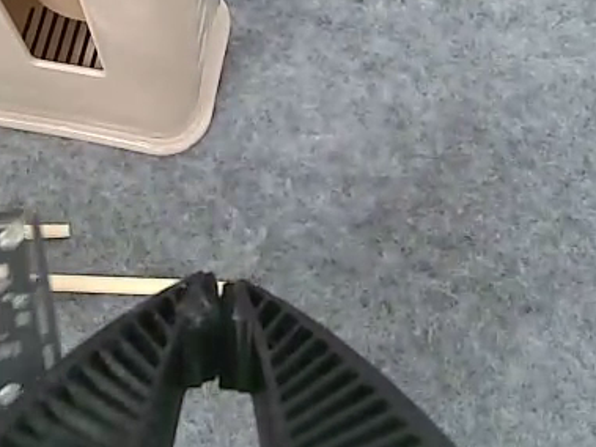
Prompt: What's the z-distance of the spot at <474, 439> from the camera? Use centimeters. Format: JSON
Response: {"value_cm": 24.4}

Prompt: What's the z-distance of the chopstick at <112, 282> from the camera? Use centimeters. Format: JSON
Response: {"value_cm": 24.4}

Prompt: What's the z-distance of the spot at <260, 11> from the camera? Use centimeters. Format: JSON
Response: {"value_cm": 27.7}

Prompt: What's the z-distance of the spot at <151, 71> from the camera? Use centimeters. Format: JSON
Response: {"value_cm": 20.0}

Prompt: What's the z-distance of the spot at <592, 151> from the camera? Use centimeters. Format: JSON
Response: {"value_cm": 27.5}

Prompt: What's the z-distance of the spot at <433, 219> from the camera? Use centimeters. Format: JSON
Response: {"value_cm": 26.2}

